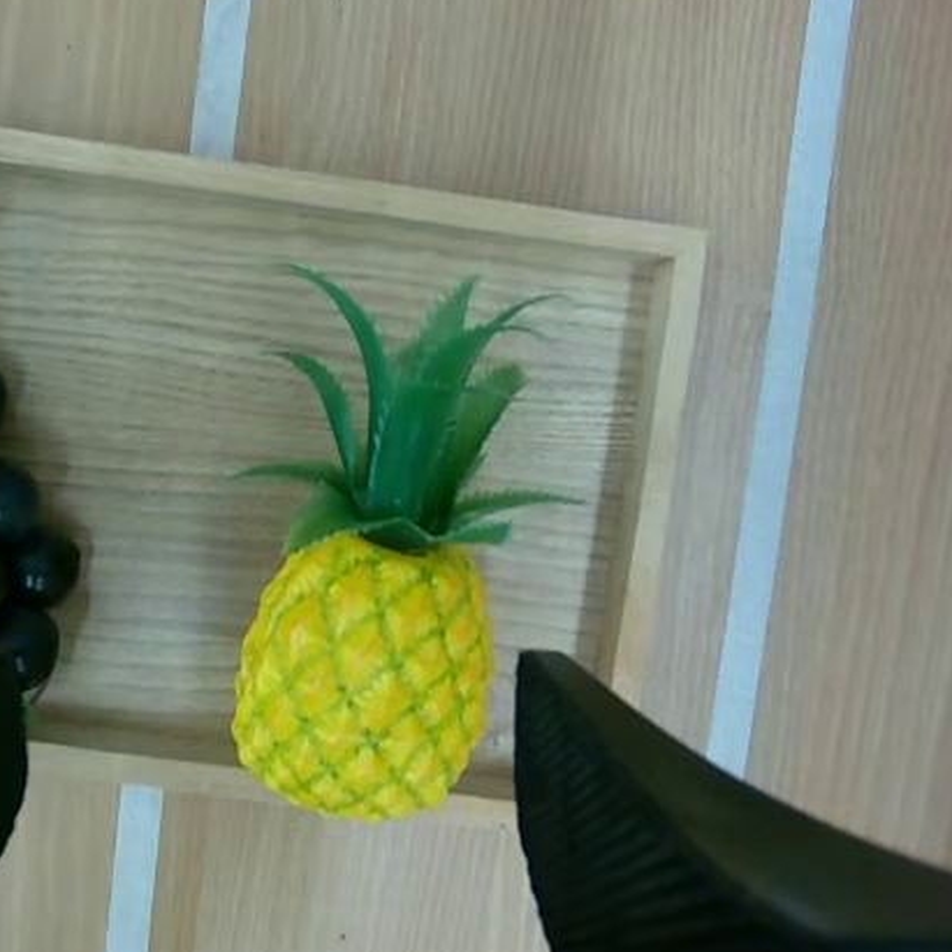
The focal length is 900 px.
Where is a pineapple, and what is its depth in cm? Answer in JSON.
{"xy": [367, 656], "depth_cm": 18.7}
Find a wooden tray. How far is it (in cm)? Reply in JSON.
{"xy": [114, 274], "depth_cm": 23.7}
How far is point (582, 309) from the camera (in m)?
0.240
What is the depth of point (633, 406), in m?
0.241
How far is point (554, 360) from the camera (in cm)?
24.1
